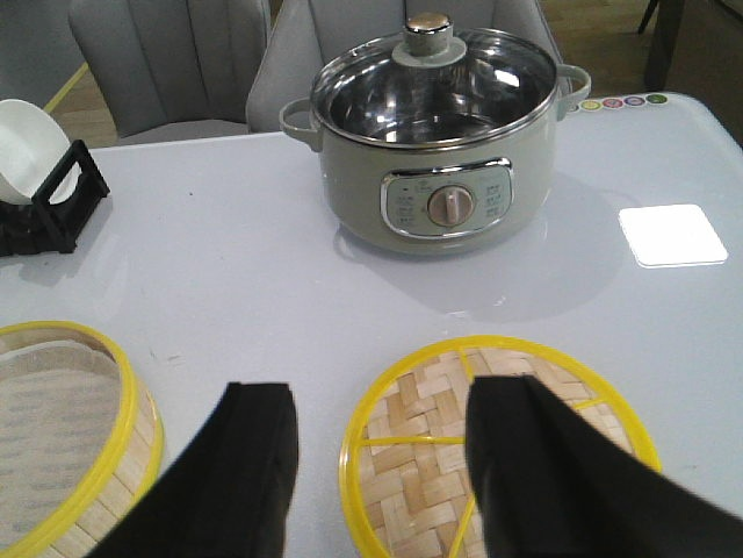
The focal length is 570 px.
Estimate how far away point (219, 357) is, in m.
0.522
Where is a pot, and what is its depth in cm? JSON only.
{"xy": [466, 151], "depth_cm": 48.4}
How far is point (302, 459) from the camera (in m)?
0.442
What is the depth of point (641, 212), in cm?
60.3
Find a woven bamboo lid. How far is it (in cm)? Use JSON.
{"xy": [406, 494], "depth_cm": 38.2}
